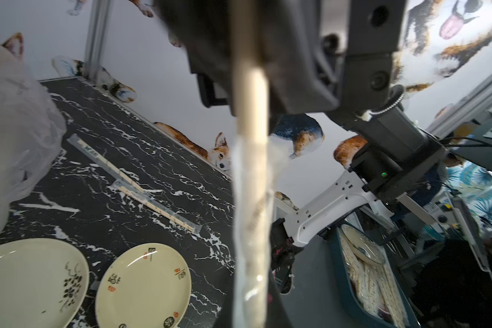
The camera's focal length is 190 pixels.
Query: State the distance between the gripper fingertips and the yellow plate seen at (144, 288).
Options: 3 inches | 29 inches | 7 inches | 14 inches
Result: 14 inches
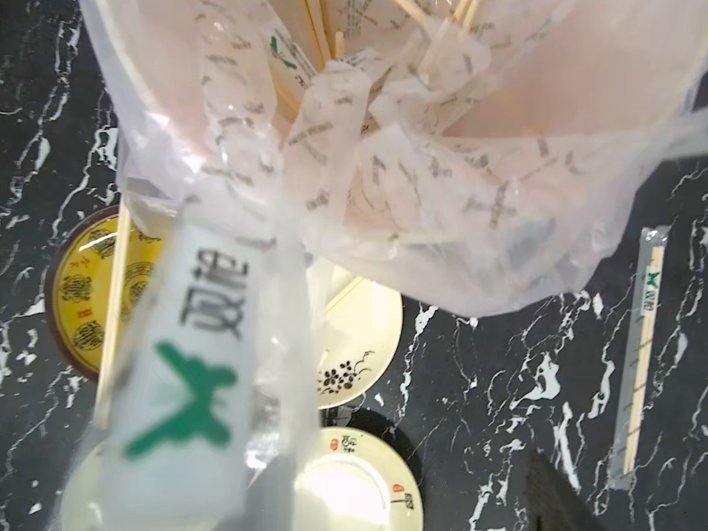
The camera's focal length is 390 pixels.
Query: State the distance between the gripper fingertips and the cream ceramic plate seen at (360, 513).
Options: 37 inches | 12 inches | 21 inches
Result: 12 inches
